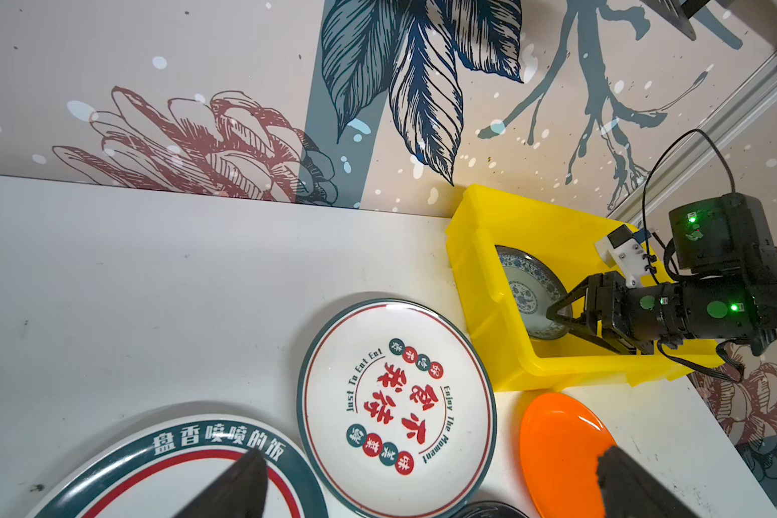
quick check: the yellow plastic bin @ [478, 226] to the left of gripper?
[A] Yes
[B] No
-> B
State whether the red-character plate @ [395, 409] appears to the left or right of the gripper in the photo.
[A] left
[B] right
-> A
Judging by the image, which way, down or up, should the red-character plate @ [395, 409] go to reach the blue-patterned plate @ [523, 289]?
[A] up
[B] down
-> A
